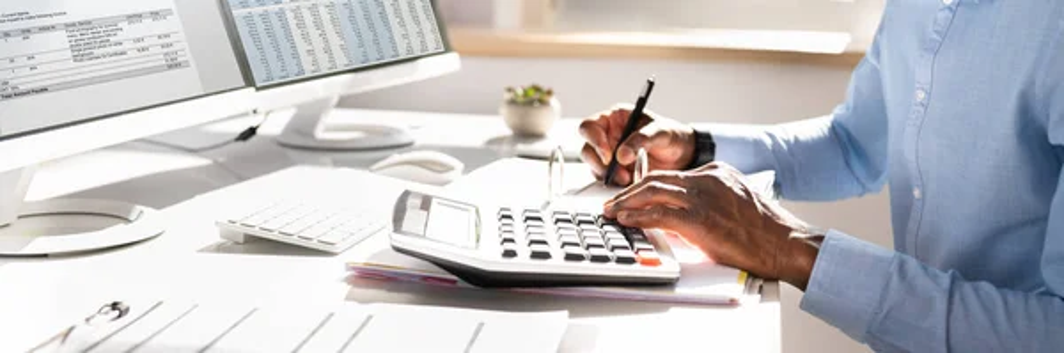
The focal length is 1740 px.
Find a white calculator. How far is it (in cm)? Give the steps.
Pixel: (527, 245)
Edges: (392, 227), (676, 263)
Span in pixels = sqrt((676 - 392)**2 + (263 - 227)**2) = 286 px
Real span ~ 18.5 cm
Depth = focal length * real span / span in pixels = 1740 * 18.5 / 286 = 112.6 cm
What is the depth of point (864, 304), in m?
1.192
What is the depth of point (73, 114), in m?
1.263
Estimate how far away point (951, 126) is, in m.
1.305
